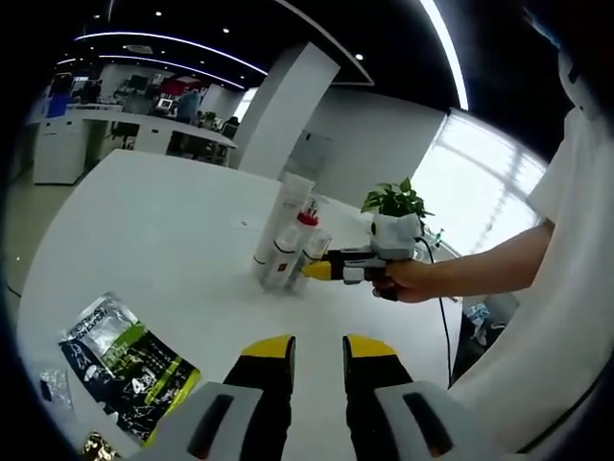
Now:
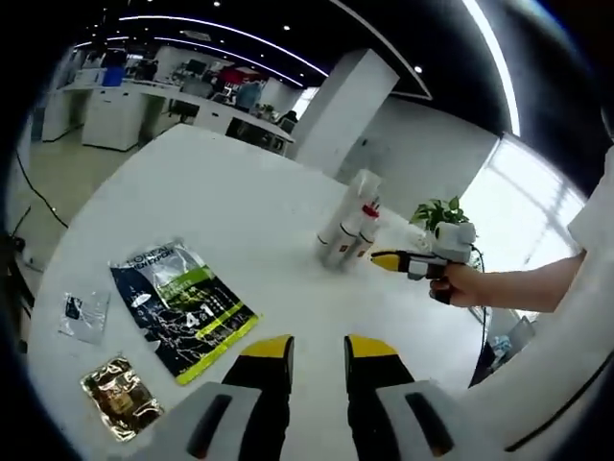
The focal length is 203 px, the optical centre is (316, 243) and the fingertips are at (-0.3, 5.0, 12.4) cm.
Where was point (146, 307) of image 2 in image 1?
[96, 379]
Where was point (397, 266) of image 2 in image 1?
[330, 275]
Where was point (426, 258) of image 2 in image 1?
[363, 260]
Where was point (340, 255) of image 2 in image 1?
[280, 275]
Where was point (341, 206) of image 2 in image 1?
[270, 221]
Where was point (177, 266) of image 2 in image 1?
[113, 328]
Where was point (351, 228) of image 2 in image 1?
[286, 243]
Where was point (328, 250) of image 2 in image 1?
[266, 271]
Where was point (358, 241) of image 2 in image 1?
[299, 256]
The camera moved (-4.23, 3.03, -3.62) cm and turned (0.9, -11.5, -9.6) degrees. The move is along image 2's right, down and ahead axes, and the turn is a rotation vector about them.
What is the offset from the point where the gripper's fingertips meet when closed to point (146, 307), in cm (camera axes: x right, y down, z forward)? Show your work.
In image 1: (96, 379)
Lens distortion: too large to triangulate
Depth by eye ≈ 13.5 cm
Right of the camera ≈ -16.1 cm
Down from the camera ≈ 6.1 cm
From the fingertips = (right, down, depth) − fingertips = (-16.1, 6.1, 13.5) − (-0.3, 5.0, 12.4) = (-15.8, 1.1, 1.1) cm
Between the fingers? no
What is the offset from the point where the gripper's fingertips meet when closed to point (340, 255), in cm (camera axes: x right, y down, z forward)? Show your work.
In image 1: (280, 275)
Lens distortion: small
Corrected for the turn = (280, 275) rotated by (-0.9, 11.5, 9.6) degrees = (316, 275)
Disparity in x = 316 − 340 = -24 px
Pixels from centre = 316 − 316 = 0 px
Depth = (focal length × move right − pixels from centre × move ahead) / disparity = (203 × (-4.23) − 0 × (-3.62)) / (-24) = (-858.69 − 0) / (-24) = -858.69 / (-24) = 35.8 cm
Right of the camera ≈ 4.2 cm
Down from the camera ≈ 2.3 cm
From the fingertips = (right, down, depth) − fingertips = (4.2, 2.3, 35.8) − (-0.3, 5.0, 12.4) = (4.5, -2.7, 23.4) cm
Between the fingers? no
